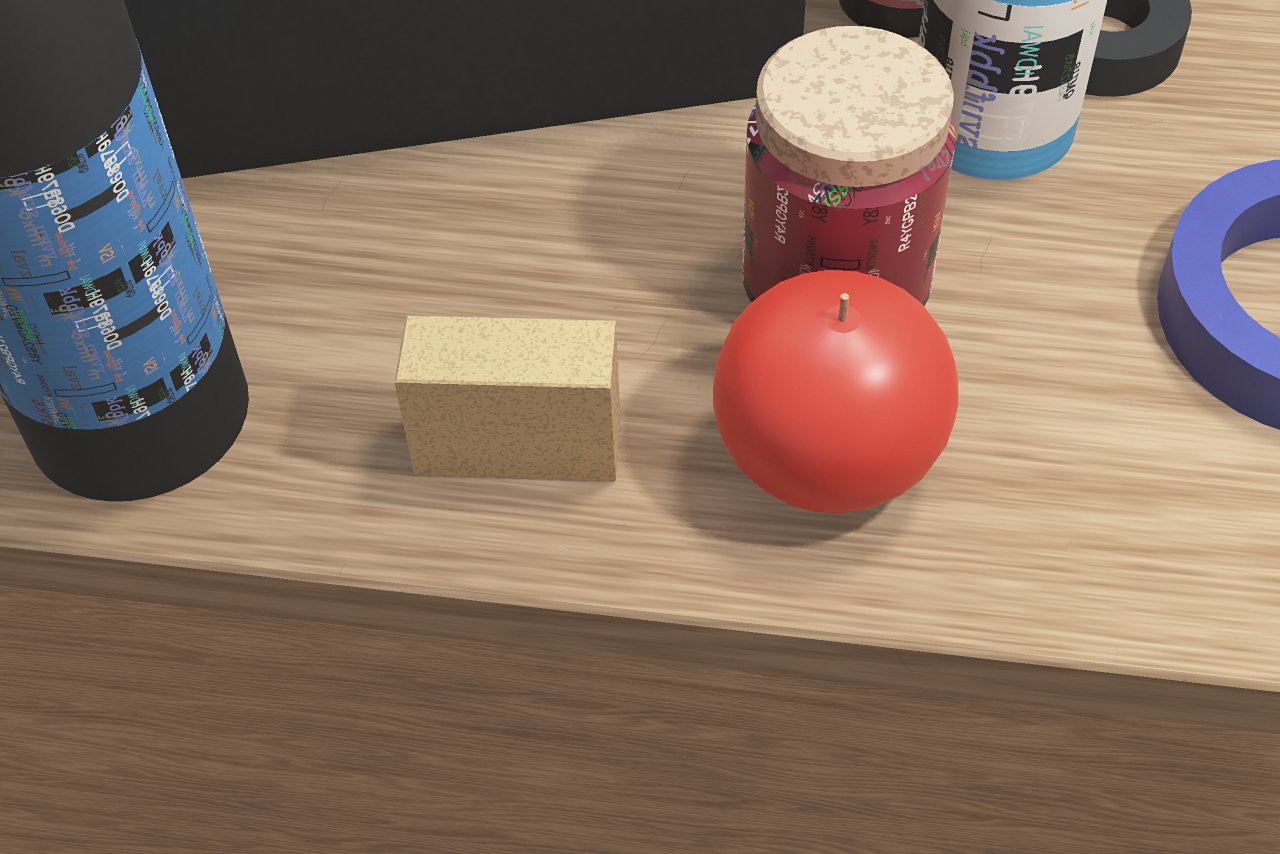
depth of the jar at 847,161 ... 21.6 inches.
distance from camera to pixel 579,445 ... 22.6 inches.
depth at the box at 510,397 ... 21.9 inches.
